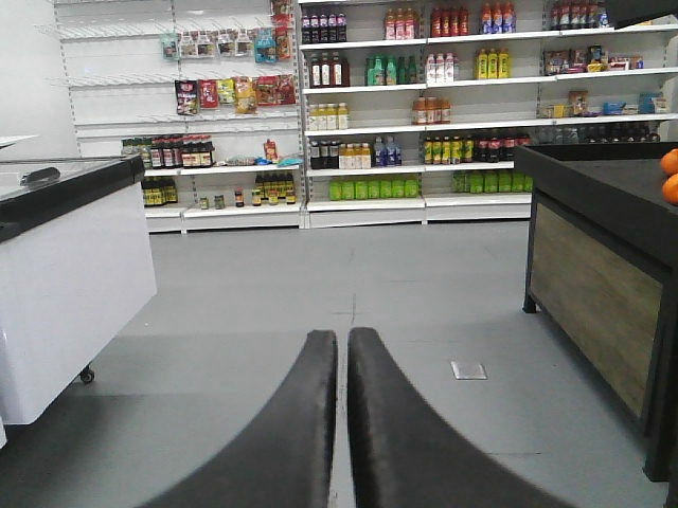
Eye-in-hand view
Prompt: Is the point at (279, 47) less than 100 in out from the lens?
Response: no

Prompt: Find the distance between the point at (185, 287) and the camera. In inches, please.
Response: 113.5 in

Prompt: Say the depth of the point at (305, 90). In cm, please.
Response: 377.2 cm

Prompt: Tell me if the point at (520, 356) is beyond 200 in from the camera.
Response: no

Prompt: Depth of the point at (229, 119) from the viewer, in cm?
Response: 406.7 cm

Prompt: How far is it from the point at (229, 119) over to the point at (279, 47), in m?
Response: 0.659 m

